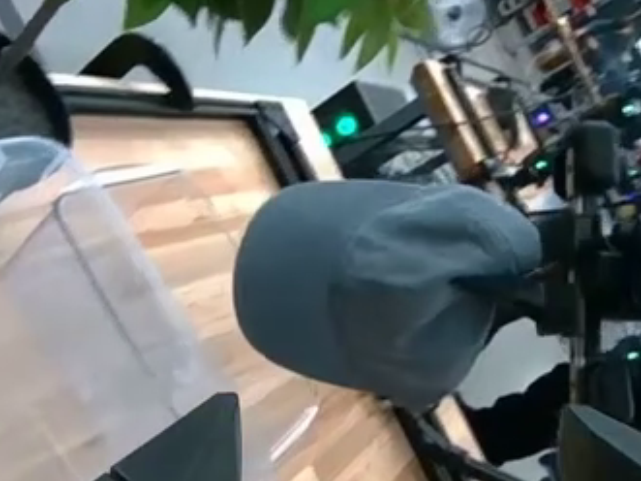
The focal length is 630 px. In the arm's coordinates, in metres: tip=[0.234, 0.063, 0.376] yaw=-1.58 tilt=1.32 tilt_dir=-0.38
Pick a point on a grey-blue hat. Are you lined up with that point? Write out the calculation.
Grey-blue hat: at (384, 286)
Spot straight below the gripper: left of the picture
Gap right in the picture ~ 0.129 m
Gap up in the picture ~ 0.225 m
Picture right, in the arm's axes = (cos(yaw), sin(yaw)) = (cos(-1.58), sin(-1.58)) = (-0.009, -1.000)
Picture up, in the arm's axes = (-sin(yaw), cos(yaw)) = (1.000, -0.009)
Move = gap right * picture right + gap up * picture up = 0.129 * (-0.009, -1.000) + 0.225 * (1.000, -0.009) = (0.224, -0.131) m
Target = tip + move = (0.234, 0.063) + (0.224, -0.131) = (0.458, -0.068) m
Distance to move = sqrt(0.224**2 + (-0.131)**2) = 0.259 m
Lined up (within 0.02 m)? 0.259 >= 0.02, so no
